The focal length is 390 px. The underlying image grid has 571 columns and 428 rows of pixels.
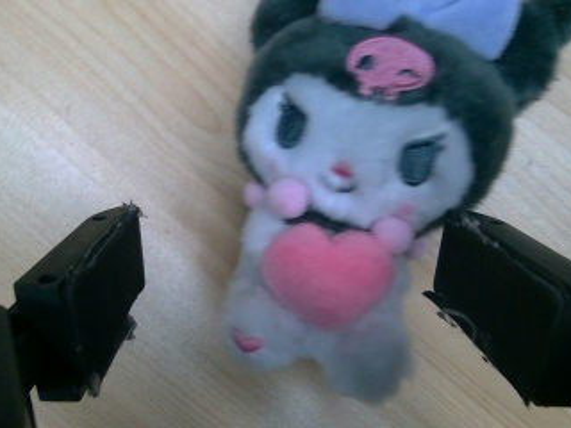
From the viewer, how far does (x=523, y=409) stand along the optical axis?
0.151 meters

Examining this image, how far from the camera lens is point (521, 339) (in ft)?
0.238

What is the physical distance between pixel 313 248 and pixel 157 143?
0.246 ft

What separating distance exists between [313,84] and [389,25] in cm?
2.3

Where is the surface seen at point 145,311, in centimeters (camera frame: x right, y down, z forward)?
(-5.2, 3.6, 14.1)

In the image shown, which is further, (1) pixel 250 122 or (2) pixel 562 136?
(2) pixel 562 136

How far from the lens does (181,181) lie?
0.137 meters

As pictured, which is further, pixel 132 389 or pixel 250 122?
pixel 132 389

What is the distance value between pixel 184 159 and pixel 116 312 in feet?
0.224

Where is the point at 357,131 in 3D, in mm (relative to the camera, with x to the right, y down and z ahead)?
(17, -19, 92)

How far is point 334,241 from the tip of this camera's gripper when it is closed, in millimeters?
22

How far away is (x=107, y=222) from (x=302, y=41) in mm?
62

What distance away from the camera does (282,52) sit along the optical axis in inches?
3.72

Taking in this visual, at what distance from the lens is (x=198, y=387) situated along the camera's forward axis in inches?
5.69

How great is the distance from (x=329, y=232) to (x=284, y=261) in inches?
0.51

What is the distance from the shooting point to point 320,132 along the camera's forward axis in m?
0.094

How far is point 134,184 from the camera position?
0.446ft

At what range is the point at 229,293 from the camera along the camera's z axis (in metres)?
0.100

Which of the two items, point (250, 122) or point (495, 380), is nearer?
point (250, 122)

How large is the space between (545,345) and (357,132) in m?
0.054

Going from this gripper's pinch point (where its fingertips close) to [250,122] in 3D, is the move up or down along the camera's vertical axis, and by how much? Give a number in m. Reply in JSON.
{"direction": "up", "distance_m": 0.030}

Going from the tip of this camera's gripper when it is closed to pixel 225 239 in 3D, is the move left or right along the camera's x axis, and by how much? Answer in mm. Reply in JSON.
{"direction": "left", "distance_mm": 22}

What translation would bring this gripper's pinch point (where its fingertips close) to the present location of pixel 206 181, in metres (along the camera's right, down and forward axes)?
(-0.029, -0.018, 0.024)

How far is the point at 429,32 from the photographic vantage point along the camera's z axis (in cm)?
9.4

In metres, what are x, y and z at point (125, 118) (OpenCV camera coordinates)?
(-0.057, -0.034, 0.134)
